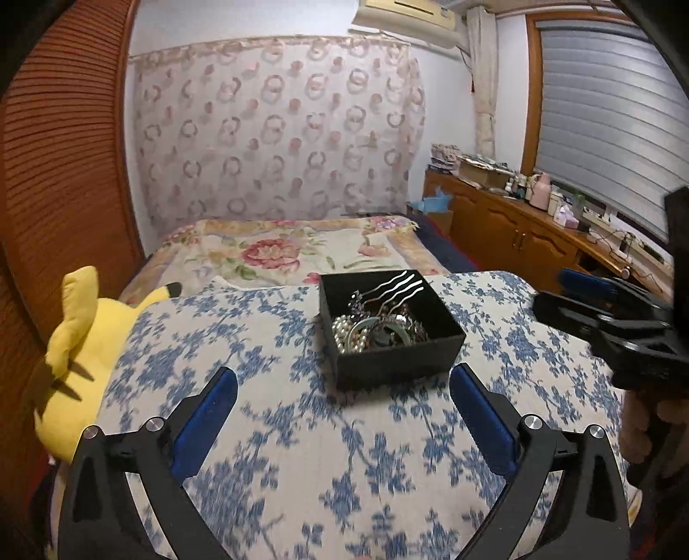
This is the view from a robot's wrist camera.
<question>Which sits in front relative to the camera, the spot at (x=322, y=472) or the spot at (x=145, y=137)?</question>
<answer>The spot at (x=322, y=472)</answer>
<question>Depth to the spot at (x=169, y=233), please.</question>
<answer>1.8m</answer>
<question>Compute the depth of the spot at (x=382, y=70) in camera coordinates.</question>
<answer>1.5m</answer>
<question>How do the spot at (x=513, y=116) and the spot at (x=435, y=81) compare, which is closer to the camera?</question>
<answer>The spot at (x=513, y=116)</answer>
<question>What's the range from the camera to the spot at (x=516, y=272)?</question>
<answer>1.3m</answer>
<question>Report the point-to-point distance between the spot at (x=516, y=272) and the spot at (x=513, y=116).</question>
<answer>1.3m</answer>
